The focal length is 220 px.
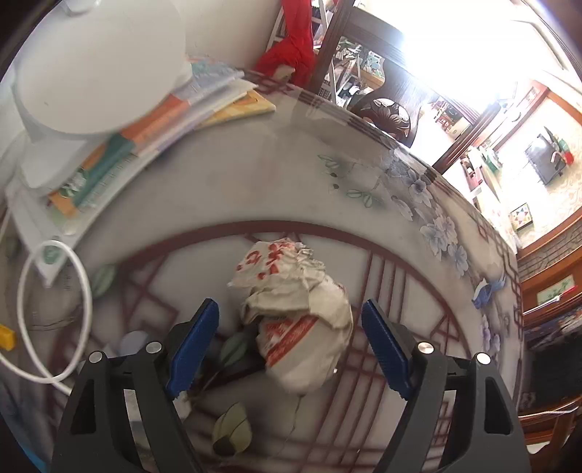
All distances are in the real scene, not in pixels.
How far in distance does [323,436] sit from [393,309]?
0.118 metres

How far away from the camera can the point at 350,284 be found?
0.560 feet

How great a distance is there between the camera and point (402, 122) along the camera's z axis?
39.9cm

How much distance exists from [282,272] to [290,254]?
1.2 cm

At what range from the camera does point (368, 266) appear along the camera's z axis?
7.25 inches

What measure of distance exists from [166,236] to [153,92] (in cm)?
12.6

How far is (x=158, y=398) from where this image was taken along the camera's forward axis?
0.046 metres

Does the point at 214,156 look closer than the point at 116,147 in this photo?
No

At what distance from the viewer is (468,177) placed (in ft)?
7.608

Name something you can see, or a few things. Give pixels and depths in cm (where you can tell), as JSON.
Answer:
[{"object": "lamp", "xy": [95, 65]}, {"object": "bench", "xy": [232, 189], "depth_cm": 17.6}]

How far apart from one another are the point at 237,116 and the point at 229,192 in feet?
0.368

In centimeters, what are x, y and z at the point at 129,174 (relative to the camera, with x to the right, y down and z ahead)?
(-13.2, -5.8, 14.1)

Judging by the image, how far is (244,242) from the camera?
6.26 inches

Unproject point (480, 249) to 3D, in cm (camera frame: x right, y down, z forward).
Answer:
(32.0, 0.8, 27.8)

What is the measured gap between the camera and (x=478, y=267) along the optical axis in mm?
251

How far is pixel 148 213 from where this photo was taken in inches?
5.68

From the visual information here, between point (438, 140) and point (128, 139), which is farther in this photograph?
point (438, 140)

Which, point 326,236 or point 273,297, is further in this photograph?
point 326,236
